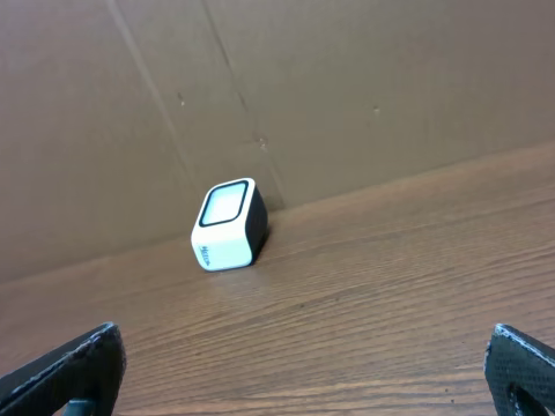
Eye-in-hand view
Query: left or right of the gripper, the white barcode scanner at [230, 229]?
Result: Left.
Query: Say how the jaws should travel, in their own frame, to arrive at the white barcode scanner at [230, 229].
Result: 10.2 cm left, then 17.0 cm down, then 38.2 cm forward.
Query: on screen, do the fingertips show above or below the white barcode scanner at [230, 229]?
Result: Below.
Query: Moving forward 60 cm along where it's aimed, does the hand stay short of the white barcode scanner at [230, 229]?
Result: No.
